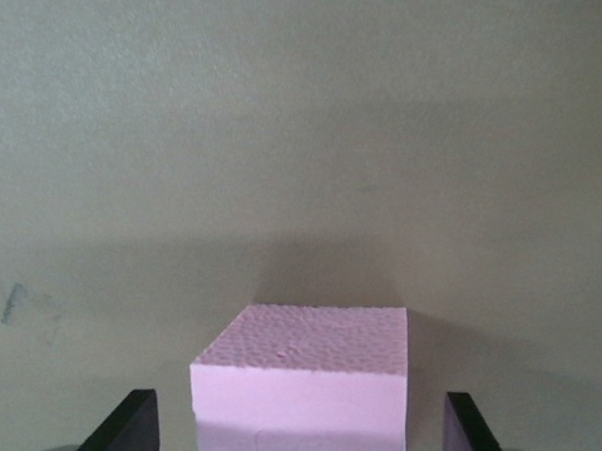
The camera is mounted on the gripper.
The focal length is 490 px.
(1) Measure the sideways offset of the pink block at (301, 426) from the jaws.
Solution: right by 0.3 centimeters
